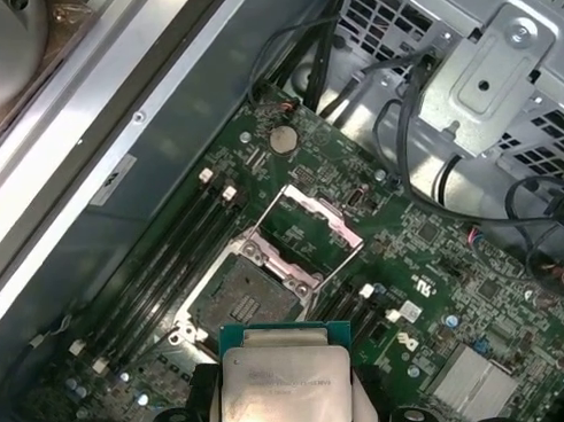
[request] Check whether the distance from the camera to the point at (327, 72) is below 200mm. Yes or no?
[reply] no
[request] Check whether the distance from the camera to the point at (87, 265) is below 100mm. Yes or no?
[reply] no
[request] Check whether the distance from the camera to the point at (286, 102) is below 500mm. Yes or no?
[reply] yes
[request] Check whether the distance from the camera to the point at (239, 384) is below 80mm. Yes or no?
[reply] no
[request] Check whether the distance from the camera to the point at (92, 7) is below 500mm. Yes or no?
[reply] yes
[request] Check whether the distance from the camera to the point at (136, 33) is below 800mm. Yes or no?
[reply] yes
